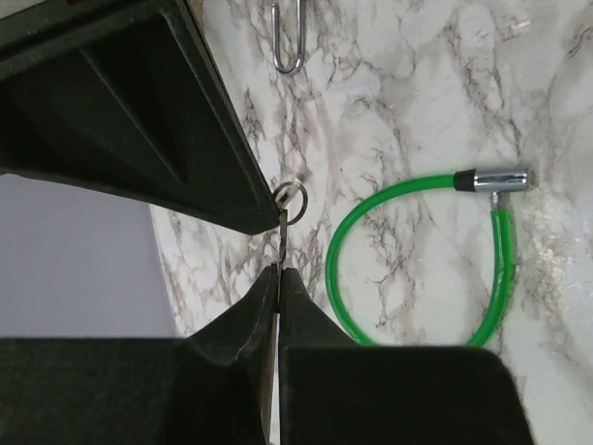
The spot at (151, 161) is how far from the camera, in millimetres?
117 mm.
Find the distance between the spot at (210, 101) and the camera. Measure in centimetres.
I'd estimate 10.8 cm.
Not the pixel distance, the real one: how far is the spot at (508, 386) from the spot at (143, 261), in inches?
31.1 in or so.
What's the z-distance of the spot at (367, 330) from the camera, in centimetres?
I'd estimate 44.0 cm.
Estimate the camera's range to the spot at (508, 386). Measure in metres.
Somewhere near 0.031 m.
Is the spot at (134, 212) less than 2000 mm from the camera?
yes
